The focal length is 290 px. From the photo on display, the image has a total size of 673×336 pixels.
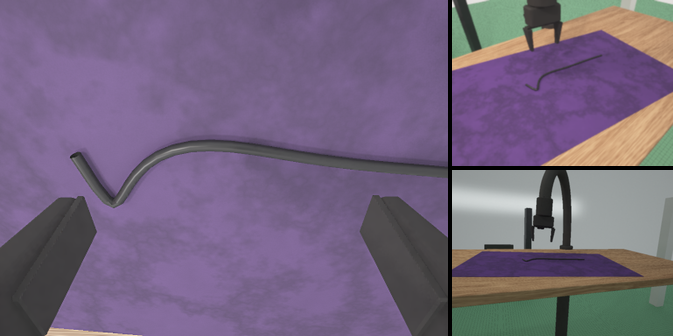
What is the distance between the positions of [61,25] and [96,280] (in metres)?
0.203

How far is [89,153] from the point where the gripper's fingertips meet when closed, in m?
0.121

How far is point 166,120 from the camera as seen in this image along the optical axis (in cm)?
15.6

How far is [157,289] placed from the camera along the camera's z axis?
0.837 feet

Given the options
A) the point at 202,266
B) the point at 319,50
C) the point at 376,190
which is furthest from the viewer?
the point at 202,266

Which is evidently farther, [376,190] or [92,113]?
[376,190]

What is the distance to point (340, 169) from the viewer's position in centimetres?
17.1

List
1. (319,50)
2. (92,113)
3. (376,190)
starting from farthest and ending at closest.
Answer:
(376,190) → (92,113) → (319,50)

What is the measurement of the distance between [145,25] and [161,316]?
0.258 metres

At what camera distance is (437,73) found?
13.6cm

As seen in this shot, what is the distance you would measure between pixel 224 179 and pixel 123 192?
0.063 meters

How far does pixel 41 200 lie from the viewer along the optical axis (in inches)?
7.69

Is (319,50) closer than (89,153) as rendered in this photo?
Yes

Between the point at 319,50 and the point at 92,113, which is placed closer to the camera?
the point at 319,50

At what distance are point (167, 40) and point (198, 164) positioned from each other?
0.070 metres

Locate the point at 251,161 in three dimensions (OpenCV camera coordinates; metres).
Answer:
(0.016, -0.004, 0.170)

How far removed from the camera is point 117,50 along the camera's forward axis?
136mm

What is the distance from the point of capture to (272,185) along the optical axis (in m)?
0.180

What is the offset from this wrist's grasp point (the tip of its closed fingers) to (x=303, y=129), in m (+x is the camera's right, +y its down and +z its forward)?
(0.041, -0.034, 0.073)

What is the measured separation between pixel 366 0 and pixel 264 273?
0.635ft

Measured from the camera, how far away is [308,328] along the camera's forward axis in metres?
0.285

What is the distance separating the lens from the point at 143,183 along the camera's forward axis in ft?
0.601

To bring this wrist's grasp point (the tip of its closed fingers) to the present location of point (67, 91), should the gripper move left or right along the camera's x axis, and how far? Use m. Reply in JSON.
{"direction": "left", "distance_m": 0.081}

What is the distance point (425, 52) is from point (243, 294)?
21.6cm

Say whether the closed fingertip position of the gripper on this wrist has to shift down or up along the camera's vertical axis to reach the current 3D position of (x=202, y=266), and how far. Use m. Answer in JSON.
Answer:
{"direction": "down", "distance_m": 0.065}

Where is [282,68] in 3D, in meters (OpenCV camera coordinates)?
(0.027, -0.047, 0.138)

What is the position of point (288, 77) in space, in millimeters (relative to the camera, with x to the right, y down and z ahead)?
(31, -44, 140)
